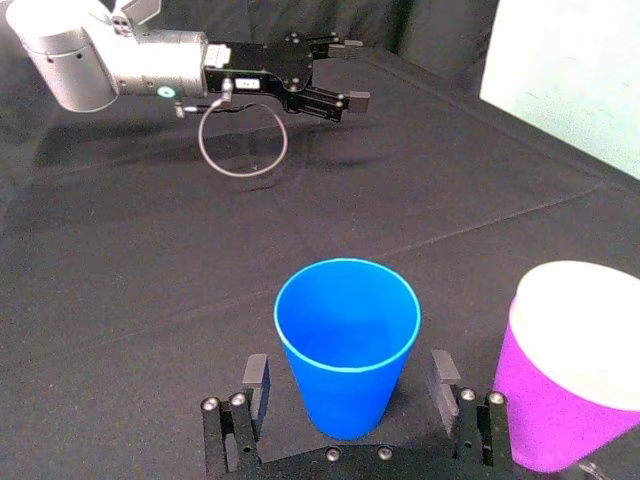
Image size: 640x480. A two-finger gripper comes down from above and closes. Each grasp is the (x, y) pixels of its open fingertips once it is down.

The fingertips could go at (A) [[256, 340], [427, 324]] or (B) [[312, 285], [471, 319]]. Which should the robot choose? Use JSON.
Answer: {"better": "A", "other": "slips"}

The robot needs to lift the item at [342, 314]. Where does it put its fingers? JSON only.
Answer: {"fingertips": [[258, 344], [434, 350]]}

